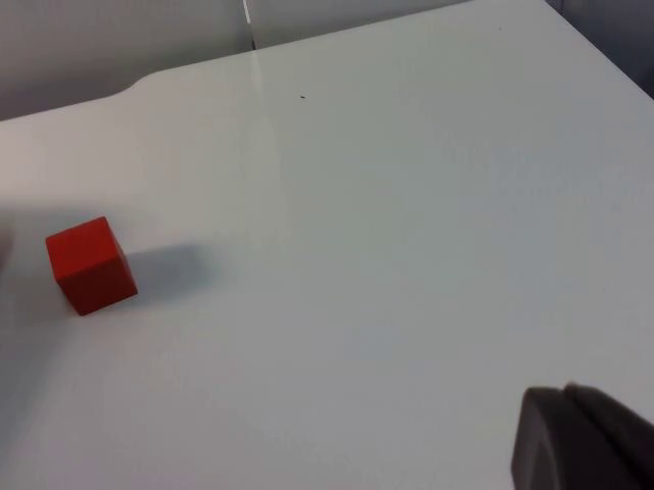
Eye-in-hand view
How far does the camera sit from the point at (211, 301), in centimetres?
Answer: Close to 50.9 centimetres.
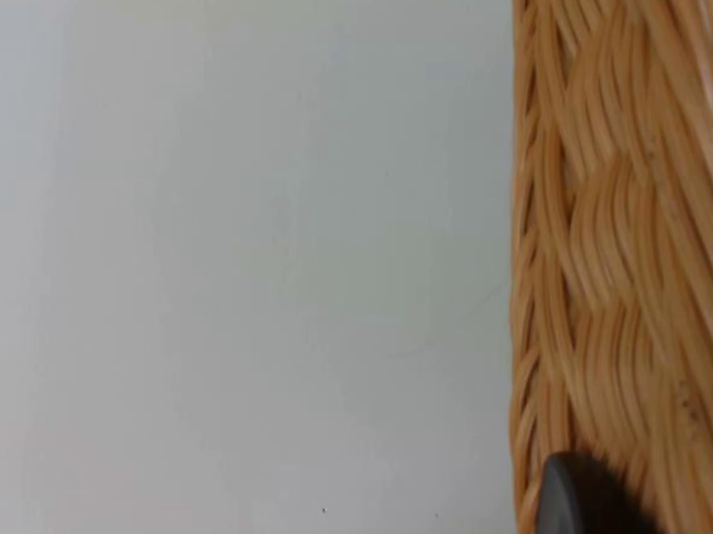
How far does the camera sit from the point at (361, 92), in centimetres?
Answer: Close to 23.7 centimetres.
